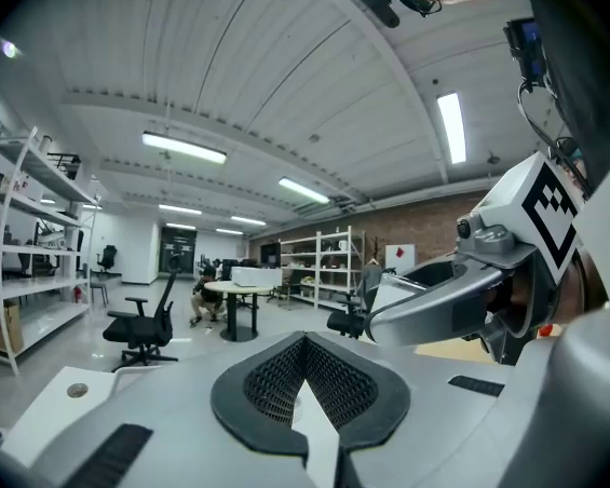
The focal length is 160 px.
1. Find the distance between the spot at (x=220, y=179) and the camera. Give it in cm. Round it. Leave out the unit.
330
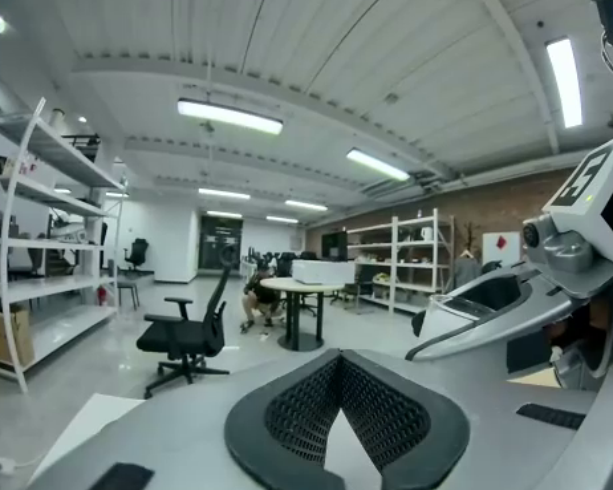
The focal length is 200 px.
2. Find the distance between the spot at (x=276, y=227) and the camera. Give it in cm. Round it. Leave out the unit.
673
